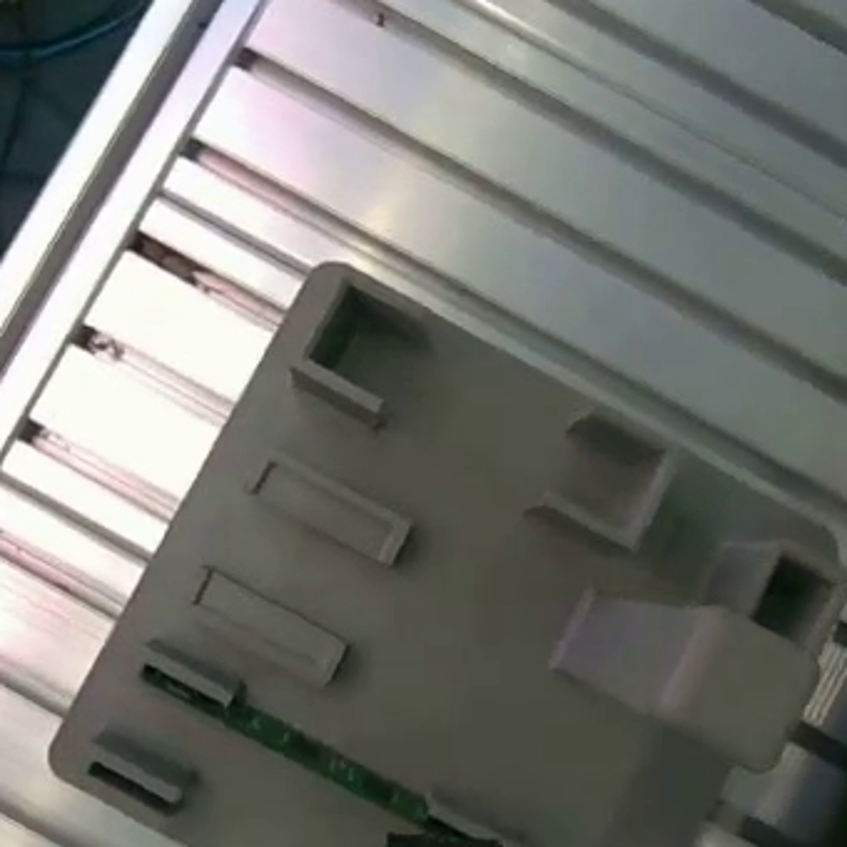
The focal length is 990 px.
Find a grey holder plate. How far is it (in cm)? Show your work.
Location: (457, 559)
Edges: (180, 509), (716, 805)
Size in pixels = sqrt((716 - 180)^2 + (805 - 509)^2) = 612 px
Actual size ≈ 21.8 cm
Distance = focal length * actual size / size in pixels = 990 * 21.8 / 612 = 35.3 cm
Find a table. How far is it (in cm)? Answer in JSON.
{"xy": [586, 135], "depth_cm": 36.6}
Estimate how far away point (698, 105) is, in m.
0.367
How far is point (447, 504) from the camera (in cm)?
35.0
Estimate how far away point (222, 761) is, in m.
0.344
